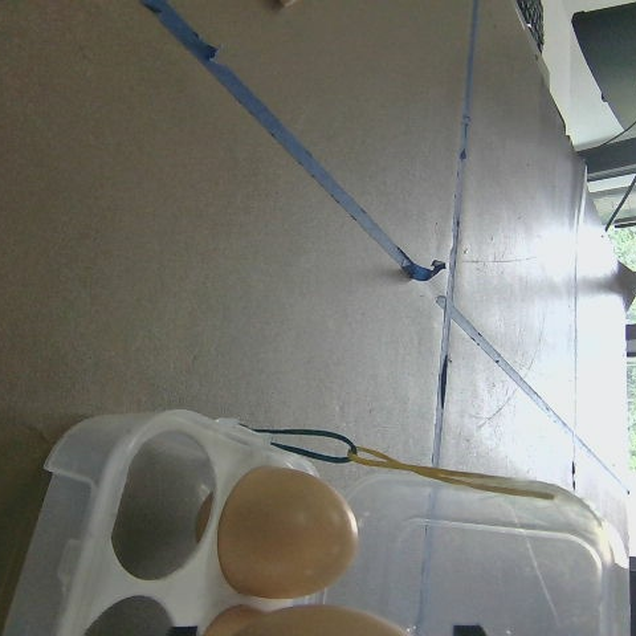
[request] Let's figure out how wide the egg at (286, 529) is. Round it.
[reply] roughly 2 inches
